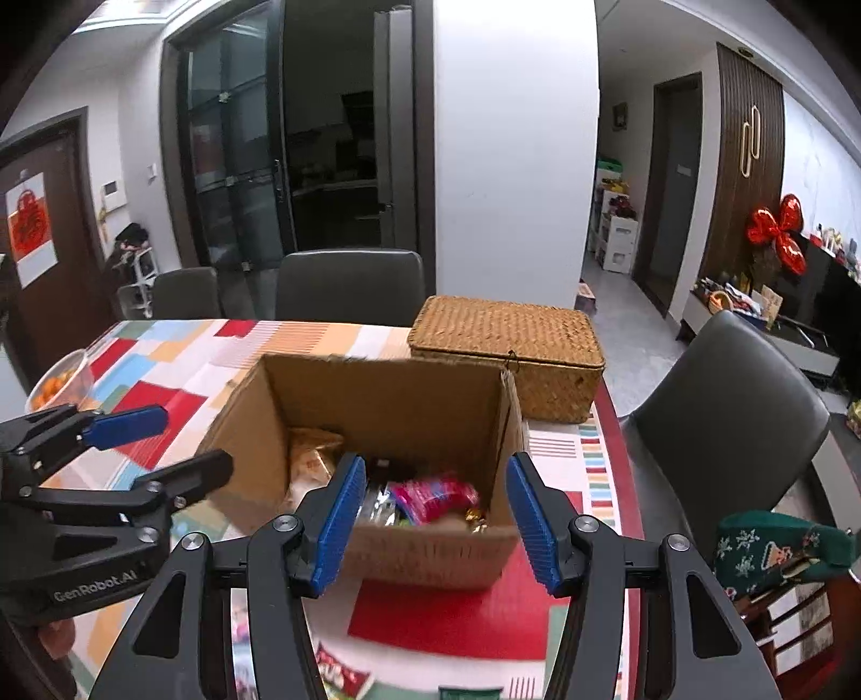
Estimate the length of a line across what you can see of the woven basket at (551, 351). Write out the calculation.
Physical size ≈ 24.3 cm
Edges: (408, 343), (602, 371)
Apparent size = √((602 − 408)² + (371 − 343)²) = 196 px
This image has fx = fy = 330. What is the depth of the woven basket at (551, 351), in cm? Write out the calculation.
Depth = focal length × physical size / apparent size = 330 × 24.3 / 196 = 40.9 cm
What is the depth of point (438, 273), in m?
1.342
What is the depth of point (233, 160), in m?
1.210
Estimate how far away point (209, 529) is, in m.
0.284
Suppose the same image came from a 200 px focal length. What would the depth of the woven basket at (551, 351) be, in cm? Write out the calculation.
Depth = focal length × physical size / apparent size = 200 × 24.3 / 196 = 24.8 cm
